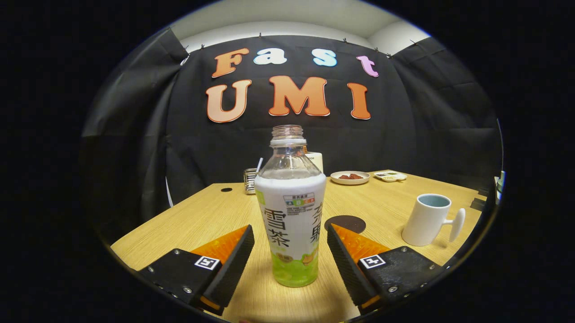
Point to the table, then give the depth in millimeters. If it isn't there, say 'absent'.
(206, 220), 310 mm

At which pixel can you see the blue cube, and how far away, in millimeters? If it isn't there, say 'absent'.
absent

